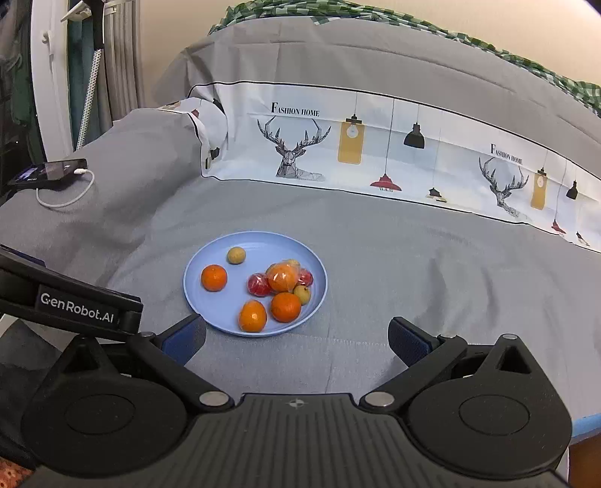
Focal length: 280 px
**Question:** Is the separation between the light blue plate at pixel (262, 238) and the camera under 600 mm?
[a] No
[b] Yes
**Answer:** b

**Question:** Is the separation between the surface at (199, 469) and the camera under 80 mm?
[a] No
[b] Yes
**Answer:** b

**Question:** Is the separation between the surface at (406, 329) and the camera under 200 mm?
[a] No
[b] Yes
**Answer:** b

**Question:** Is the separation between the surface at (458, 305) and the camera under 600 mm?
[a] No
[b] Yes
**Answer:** b

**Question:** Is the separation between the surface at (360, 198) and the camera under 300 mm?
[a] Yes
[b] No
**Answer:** b

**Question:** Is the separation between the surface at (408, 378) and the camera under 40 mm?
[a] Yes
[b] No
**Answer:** b

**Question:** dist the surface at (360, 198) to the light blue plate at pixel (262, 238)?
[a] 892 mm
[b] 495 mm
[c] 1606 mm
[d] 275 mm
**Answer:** d

